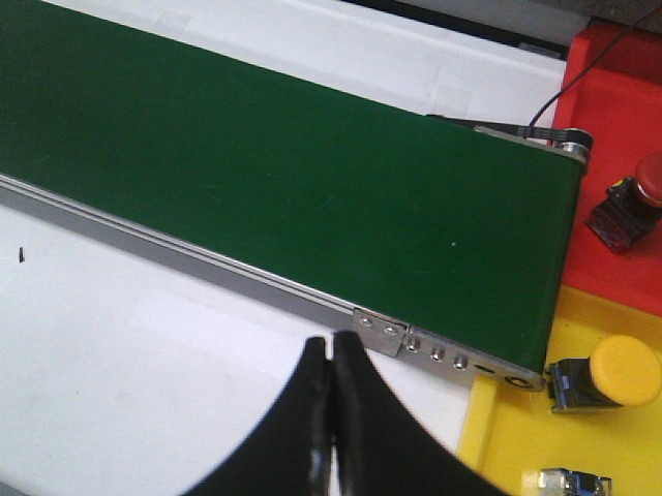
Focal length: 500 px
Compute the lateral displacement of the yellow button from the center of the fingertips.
right: 16 cm
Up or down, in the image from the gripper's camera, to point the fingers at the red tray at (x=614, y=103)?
up
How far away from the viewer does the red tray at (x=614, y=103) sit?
44 cm
